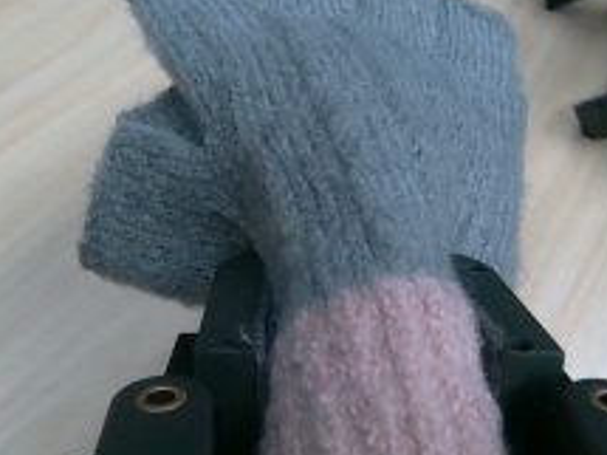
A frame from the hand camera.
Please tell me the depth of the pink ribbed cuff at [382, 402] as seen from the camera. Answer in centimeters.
7.1

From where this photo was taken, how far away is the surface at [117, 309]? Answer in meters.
0.211

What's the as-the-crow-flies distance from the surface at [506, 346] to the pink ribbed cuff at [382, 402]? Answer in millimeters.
20

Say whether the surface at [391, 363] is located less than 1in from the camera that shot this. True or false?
false

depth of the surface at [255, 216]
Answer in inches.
3.9

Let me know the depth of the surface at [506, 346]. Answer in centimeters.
8.0

